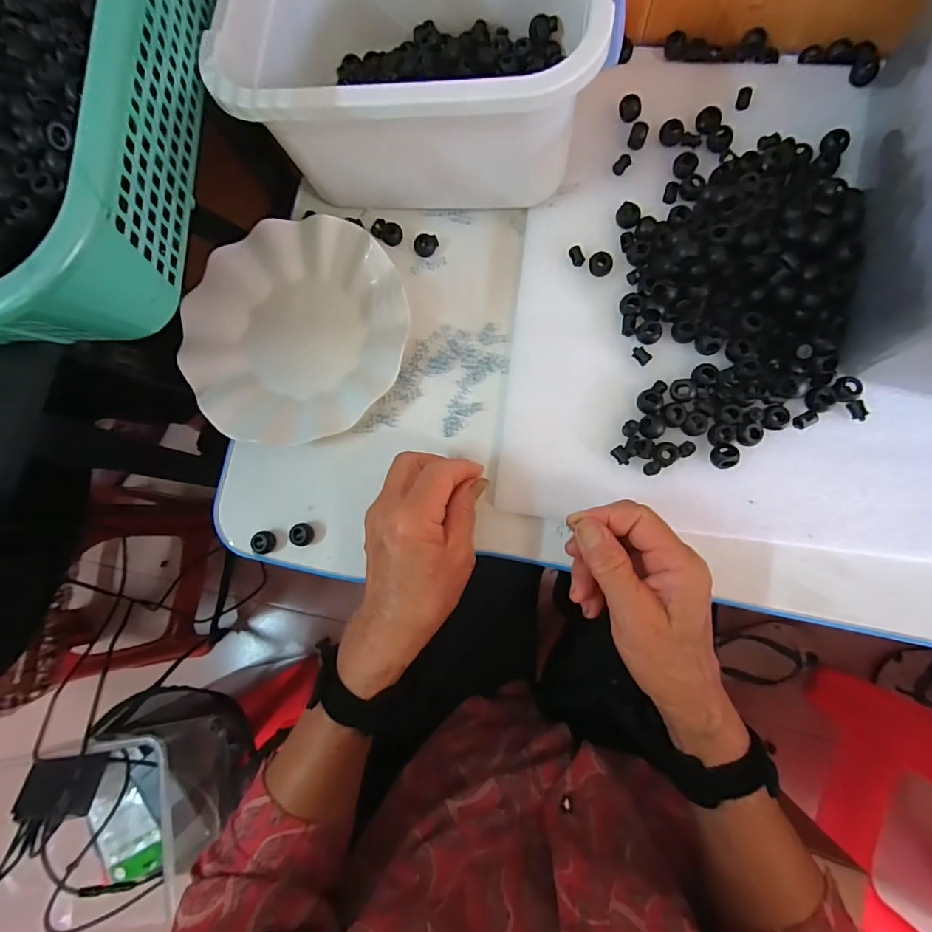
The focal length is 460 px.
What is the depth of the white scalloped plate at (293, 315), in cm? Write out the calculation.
Opposite edges: (181, 330), (410, 330)
True size: about 17.9 cm
Apparent size = 410 - 181 = 229 px
Depth = focal length * true size / apparent size = 460 * 17.9 / 229 = 36.0 cm
